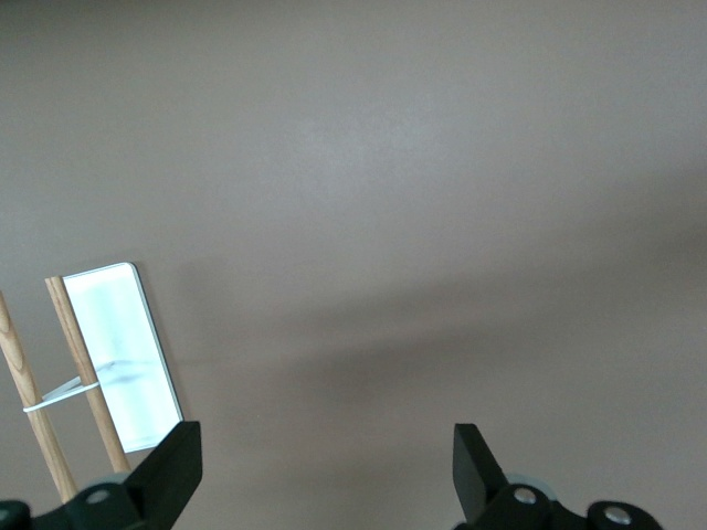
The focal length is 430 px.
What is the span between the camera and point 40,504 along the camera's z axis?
1.909ft

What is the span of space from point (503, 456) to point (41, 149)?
26.76 inches

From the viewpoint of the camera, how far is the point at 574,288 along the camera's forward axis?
1.639ft

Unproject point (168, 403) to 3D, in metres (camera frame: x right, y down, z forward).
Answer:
(-0.242, 0.172, 0.547)

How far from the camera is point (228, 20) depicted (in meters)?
0.48

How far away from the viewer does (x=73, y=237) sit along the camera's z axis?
0.52 m

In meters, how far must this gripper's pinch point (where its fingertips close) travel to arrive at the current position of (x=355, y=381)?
0.37

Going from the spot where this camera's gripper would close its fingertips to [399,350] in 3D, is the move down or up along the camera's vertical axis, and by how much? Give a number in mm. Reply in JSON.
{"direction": "down", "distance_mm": 36}

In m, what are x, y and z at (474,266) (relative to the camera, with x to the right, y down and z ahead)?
(0.138, -0.004, 0.502)

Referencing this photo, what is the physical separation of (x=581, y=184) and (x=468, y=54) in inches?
7.61

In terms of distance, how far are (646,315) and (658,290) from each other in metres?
0.03

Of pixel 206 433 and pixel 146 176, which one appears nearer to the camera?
pixel 146 176

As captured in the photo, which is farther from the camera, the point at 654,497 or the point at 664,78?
the point at 654,497

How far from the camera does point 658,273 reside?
0.49 metres

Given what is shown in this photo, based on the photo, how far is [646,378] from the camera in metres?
0.51

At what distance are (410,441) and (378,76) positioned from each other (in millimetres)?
439

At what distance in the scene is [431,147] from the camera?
1.594 ft

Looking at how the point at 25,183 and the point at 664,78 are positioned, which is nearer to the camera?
the point at 664,78

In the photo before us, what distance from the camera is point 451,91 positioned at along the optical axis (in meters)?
0.48

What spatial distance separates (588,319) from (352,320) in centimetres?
27.9

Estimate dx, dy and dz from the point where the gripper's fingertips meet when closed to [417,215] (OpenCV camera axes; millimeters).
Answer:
(80, -125, 334)

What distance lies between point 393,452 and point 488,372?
0.16m

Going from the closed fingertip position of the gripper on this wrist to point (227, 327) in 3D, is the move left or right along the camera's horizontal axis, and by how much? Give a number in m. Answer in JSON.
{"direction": "left", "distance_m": 0.151}

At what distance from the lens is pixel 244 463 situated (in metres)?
0.56

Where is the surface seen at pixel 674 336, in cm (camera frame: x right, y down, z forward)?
(37.5, 7.8, 50.1)
